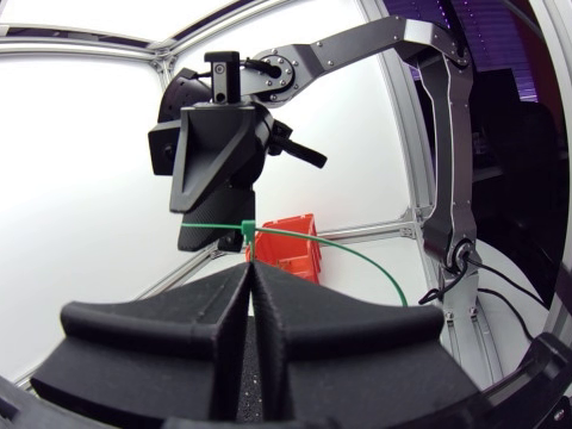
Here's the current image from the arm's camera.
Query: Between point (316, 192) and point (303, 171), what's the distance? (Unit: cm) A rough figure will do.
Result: Looks like 8 centimeters.
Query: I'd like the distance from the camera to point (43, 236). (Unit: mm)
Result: It's about 426 millimeters away.
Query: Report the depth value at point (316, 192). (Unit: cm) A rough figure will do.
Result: I'd estimate 82 centimeters.
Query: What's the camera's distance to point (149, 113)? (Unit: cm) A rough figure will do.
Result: The camera is 78 centimeters from point (149, 113).
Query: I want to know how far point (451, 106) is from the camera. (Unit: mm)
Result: 289 millimeters, roughly.
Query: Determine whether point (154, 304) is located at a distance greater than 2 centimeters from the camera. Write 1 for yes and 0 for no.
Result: 1
